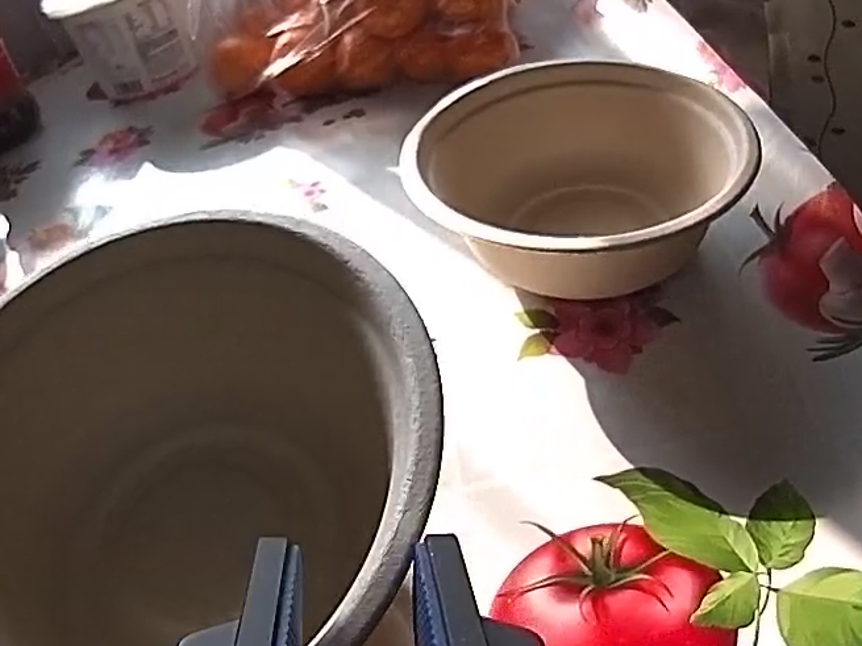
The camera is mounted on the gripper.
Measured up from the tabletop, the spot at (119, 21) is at 6 cm.
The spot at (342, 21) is 5 cm above the tabletop.
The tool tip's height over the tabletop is 9 cm.
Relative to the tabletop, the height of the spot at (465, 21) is 4 cm.
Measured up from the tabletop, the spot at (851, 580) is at 0 cm.
